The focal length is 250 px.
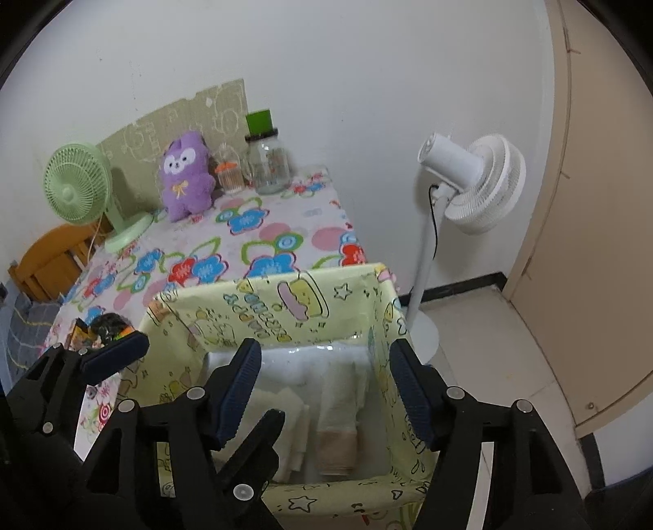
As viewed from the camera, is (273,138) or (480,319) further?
(480,319)

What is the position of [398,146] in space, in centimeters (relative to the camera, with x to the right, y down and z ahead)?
(20.7, -37.3, 61.3)

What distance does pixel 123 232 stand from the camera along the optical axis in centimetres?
49.7

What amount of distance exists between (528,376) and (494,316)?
36.2 cm

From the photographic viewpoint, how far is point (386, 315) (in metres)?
0.154

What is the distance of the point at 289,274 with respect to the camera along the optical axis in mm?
181

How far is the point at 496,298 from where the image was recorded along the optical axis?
1.099 m

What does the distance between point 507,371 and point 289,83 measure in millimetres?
1283

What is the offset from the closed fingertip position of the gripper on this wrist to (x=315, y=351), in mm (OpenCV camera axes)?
(-9, 30, 98)

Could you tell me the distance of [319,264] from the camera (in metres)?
0.334

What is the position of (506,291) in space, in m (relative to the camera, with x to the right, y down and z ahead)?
(0.947, 0.063, 1.063)

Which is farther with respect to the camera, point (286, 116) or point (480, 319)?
point (480, 319)

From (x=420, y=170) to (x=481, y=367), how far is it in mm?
824

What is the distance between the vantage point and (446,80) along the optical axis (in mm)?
471

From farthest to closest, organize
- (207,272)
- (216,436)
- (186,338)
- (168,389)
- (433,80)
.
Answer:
(433,80) > (207,272) > (186,338) > (168,389) > (216,436)

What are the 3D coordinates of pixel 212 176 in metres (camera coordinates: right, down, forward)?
(-0.263, -0.241, 0.513)

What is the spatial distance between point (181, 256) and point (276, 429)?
399 mm

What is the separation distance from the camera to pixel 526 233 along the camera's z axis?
0.849 m

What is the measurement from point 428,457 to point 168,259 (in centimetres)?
47.3

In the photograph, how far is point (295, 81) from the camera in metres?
0.463

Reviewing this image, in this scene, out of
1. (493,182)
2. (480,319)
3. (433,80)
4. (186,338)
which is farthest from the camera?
(480,319)

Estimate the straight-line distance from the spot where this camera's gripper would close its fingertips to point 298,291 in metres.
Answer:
0.064

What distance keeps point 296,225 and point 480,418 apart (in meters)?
0.390

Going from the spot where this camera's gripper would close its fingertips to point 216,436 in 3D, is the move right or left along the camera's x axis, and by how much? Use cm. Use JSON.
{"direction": "left", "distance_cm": 3.3}

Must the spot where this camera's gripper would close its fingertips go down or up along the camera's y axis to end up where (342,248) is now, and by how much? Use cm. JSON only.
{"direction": "up", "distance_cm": 8.1}

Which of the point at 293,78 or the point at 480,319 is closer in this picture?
the point at 293,78

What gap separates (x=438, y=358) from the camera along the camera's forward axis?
3.107ft
